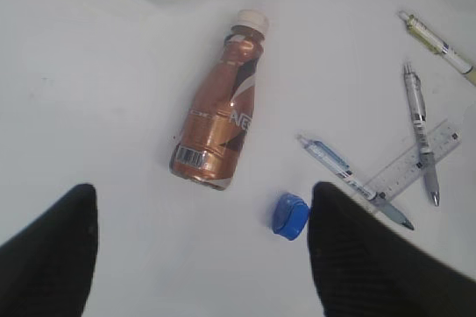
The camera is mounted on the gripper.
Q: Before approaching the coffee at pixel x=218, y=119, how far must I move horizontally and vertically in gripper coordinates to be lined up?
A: Go 1.5 cm right and 7.3 cm down.
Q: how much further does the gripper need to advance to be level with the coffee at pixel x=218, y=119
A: I'd say 23.4 cm.
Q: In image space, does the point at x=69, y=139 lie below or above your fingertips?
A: The point at x=69, y=139 appears above the fingertips in the picture.
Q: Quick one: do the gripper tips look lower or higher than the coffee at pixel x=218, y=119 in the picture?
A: The gripper tips are lower in the picture.
